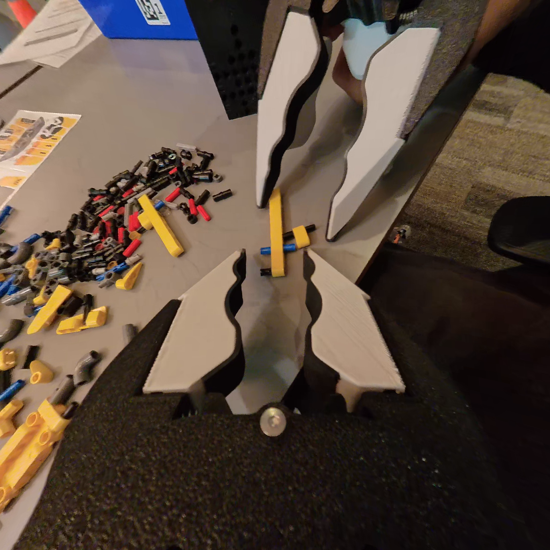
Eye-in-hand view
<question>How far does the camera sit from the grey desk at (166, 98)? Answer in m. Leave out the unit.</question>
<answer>0.264</answer>
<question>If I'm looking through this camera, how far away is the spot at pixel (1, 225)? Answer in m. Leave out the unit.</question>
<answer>0.230</answer>
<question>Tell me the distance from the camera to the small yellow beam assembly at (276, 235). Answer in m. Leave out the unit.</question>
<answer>0.157</answer>
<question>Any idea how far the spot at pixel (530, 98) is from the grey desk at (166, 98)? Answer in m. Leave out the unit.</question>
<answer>1.617</answer>
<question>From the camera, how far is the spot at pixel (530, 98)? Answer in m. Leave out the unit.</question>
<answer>1.047</answer>
